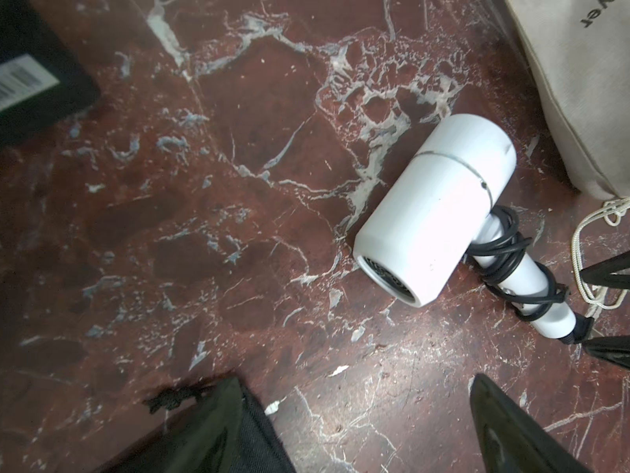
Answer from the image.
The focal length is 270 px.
Does the beige pouch lie closer than 60 centimetres to the tips of the claw? True or false?
True.
Am I to the right of the white drawstring, meaning I should slide left? True or false?
False.
Is the gripper going to be short of the white drawstring even after moving 9.5 centimetres in the direction it points? True or false?
True.
